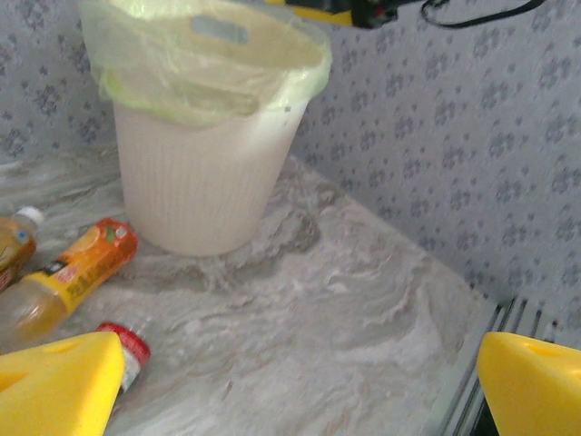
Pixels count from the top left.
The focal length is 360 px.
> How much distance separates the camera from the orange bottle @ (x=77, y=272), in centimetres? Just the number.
40.0
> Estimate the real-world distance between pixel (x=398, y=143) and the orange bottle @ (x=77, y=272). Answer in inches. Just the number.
24.5
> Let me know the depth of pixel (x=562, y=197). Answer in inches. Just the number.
23.5
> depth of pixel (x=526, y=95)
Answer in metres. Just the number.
0.580
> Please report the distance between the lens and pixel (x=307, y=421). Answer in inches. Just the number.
16.0
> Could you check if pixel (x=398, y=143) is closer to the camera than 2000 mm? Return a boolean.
true
